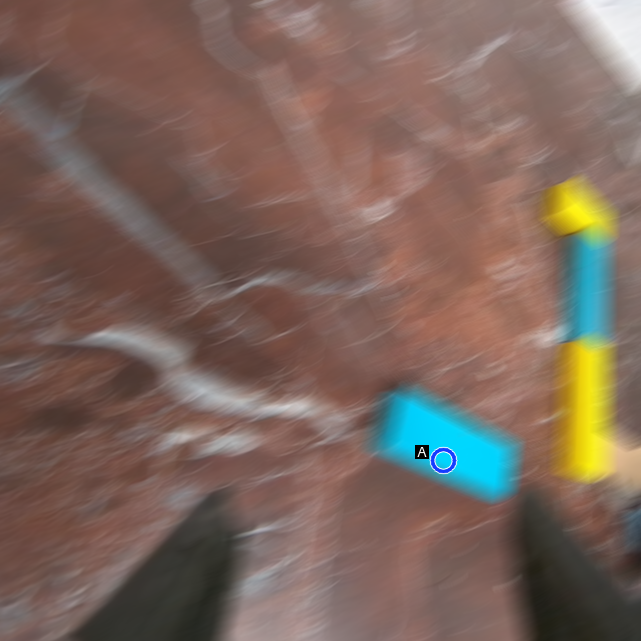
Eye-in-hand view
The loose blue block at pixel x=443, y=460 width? 3.0 centimetres
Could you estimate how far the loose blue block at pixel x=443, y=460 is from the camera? 20.9 centimetres
